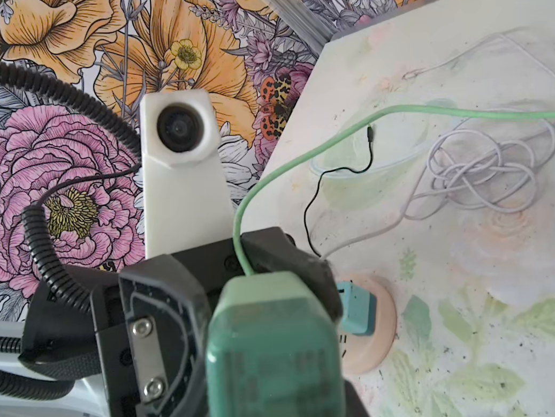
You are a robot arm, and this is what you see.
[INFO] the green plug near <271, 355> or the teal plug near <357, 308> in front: the green plug
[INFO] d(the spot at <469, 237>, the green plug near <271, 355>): 34.9 cm
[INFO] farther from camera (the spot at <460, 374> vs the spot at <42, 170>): the spot at <42, 170>
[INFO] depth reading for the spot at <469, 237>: 36.3 cm
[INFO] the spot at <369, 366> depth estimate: 38.7 cm
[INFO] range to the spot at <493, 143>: 35.4 cm
